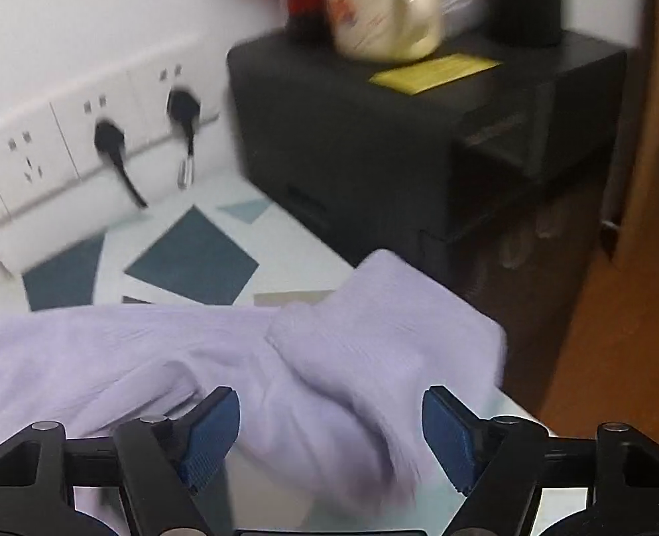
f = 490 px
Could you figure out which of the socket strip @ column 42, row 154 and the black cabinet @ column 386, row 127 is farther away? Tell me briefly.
Looks like the socket strip.
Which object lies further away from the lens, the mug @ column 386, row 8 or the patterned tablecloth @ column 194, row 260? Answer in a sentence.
The patterned tablecloth is deeper.
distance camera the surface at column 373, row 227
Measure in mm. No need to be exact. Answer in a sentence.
It's roughly 389 mm from the lens.
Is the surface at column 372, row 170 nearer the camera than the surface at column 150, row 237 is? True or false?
true
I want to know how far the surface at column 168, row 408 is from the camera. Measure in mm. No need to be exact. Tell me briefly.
275 mm from the camera.
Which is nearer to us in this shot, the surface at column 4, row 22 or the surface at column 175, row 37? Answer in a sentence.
It's the surface at column 4, row 22.
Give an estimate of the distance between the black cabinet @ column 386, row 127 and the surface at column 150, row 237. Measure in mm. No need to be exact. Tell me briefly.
252 mm or so.
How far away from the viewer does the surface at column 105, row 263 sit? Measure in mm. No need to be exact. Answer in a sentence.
It's about 436 mm away.
